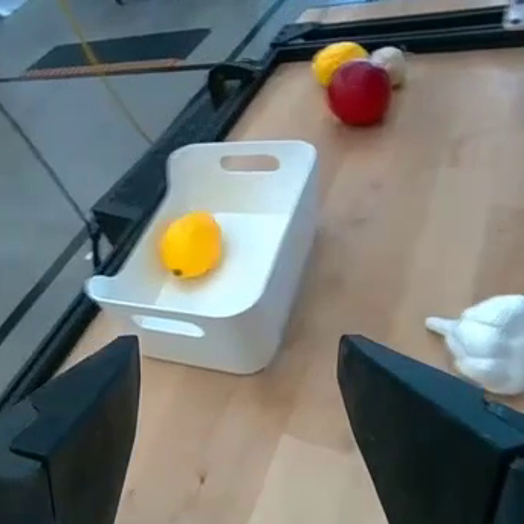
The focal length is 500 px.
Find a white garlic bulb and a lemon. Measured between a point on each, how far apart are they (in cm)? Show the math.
White garlic bulb: pixel (385, 55), depth: about 57.4 cm
Lemon: pixel (193, 236), depth: about 43.2 cm
Gap in the image plane: about 31.6 cm
Depth gap = 57.4 - 43.2 = 14.2 cm
Straight-line distance = sqrt(gap in the image plane^2 + depth gap^2) = sqrt(31.6^2 + 14.2^2) = 34.6 cm
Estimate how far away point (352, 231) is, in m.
0.446
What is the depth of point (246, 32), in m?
2.998
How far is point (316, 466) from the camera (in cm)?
31.3
